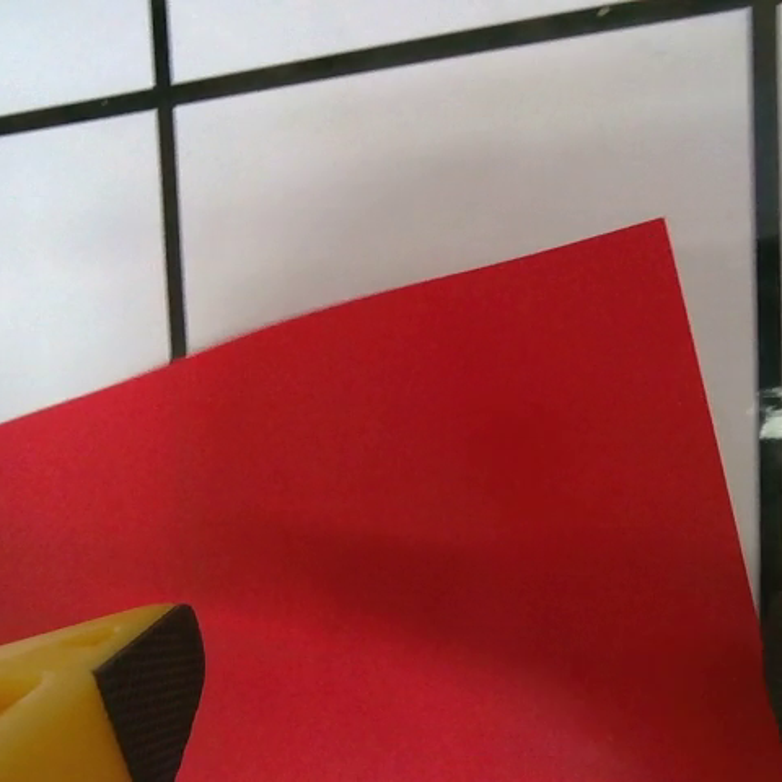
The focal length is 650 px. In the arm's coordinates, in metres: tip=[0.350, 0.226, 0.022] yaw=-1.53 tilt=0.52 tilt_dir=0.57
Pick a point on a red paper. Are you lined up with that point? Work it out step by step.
Red paper: pixel (435, 505)
Spot straight below the gripper: (498, 609)
Offset right in the image: about -0.010 m
Offset up in the image: about 0.016 m
Image right, in the arm's axes = (cos(yaw), sin(yaw)) = (cos(-1.53), sin(-1.53)) = (0.041, -0.999)
Image up, in the arm's axes = (-sin(yaw), cos(yaw)) = (0.999, 0.041)
Move = offset right * image right + offset up * image up = -0.010 * (0.041, -0.999) + 0.016 * (0.999, 0.041) = (0.016, 0.011) m
Goal = tip + move = (0.350, 0.226) + (0.016, 0.011) = (0.366, 0.237) m
Length of the move = sqrt(0.016^2 + 0.011^2) = 0.019 m
Lined up (within 0.02 m)? 0.019 < 0.02, so yes
